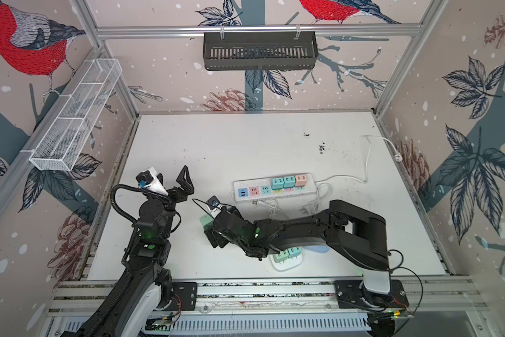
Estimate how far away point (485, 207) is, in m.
0.70
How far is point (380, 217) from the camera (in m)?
0.52
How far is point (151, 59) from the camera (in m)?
1.07
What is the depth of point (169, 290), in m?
0.68
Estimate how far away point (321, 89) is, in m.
1.19
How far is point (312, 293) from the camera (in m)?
0.76
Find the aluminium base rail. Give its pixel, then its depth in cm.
(236, 294), 76.5 cm
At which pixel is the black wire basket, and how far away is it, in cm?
(223, 51), 95.6 cm
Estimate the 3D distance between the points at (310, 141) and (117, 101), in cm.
88.8
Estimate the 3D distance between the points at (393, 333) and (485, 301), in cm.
29.9
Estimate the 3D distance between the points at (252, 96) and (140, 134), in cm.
54.8
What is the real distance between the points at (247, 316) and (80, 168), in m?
0.72
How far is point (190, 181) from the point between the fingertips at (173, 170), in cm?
8.1
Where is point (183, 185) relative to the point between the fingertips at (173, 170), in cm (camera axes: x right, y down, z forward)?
5.1, 2.8, -8.1
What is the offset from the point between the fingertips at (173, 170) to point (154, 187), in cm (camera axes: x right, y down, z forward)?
-2.5, 3.2, -10.0
